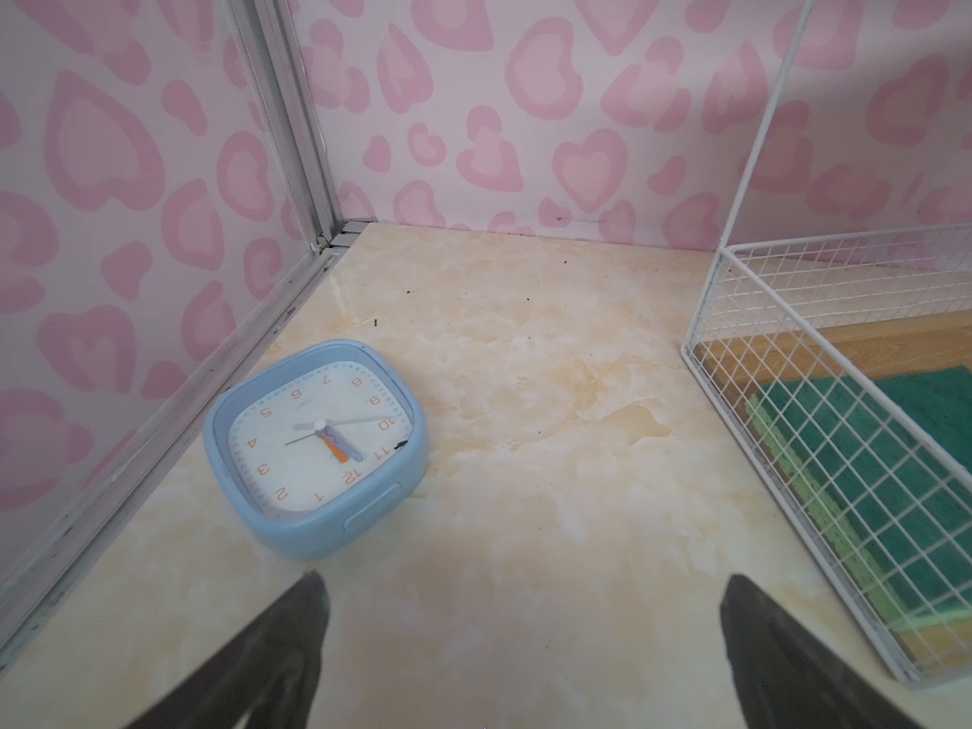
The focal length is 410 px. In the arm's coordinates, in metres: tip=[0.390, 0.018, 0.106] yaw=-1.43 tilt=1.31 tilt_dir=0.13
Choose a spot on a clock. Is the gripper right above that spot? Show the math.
Clock: at (314, 434)
Going straight down, the gripper lands at: (515, 697)
Gap right in the picture ≈ -0.100 m
Gap up in the picture ≈ 0.089 m
Picture right, in the arm's axes = (cos(yaw), sin(yaw)) = (cos(-1.43), sin(-1.43)) = (0.140, -0.990)
Picture up, in the arm's axes = (-sin(yaw), cos(yaw)) = (0.990, 0.140)
Move = gap right × picture right + gap up × picture up = -0.100 × (0.140, -0.990) + 0.089 × (0.990, 0.140) = (0.074, 0.111) m
Goal = tip + move = (0.390, 0.018) + (0.074, 0.111) = (0.464, 0.129) m
Distance to move = √(0.074² + 0.111²) = 0.133 m
Lined up (within 0.02 m)? 0.133 ≥ 0.02, so no
